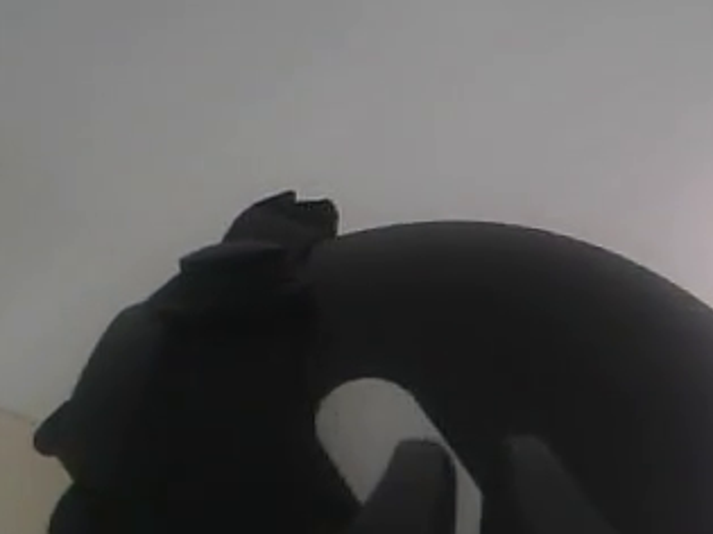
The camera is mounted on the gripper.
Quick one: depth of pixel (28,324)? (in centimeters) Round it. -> 78cm
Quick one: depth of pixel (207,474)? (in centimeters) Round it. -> 21cm
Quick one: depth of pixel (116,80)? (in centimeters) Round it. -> 64cm
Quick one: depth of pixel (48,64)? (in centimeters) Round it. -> 62cm
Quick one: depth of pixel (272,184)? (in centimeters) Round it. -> 74cm
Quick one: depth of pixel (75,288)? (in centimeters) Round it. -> 76cm
